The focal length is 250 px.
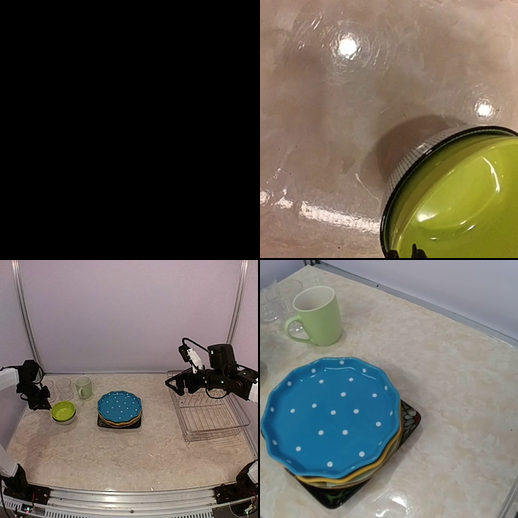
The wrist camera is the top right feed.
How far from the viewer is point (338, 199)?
17.9cm

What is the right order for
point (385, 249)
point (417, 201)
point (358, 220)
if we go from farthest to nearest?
point (358, 220) > point (385, 249) > point (417, 201)

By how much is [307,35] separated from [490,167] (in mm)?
150

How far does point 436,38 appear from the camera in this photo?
16.8cm

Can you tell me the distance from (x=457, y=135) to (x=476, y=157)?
0.018 meters

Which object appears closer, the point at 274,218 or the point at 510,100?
the point at 274,218

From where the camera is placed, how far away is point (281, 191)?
0.166m

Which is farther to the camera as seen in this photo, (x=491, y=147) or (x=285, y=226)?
(x=285, y=226)

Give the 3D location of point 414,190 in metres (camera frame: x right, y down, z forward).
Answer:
(0.011, 0.028, 0.111)

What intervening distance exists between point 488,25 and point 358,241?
203mm

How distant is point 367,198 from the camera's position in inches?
7.27

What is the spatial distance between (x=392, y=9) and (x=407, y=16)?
0.037ft

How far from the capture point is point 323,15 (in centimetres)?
14.6

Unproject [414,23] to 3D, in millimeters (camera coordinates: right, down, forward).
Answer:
(17, -72, 162)

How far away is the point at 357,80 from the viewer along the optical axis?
16.2 cm

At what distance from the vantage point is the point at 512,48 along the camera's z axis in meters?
0.185

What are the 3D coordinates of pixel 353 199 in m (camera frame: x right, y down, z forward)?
(-0.027, 0.053, 0.182)

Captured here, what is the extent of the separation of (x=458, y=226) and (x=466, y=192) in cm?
2.8

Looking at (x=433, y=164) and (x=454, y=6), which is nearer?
(x=433, y=164)

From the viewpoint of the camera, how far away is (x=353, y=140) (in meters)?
0.171

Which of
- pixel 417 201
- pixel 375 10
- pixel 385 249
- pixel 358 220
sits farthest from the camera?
pixel 358 220

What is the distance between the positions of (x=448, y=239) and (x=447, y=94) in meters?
0.107

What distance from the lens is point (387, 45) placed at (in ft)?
0.529
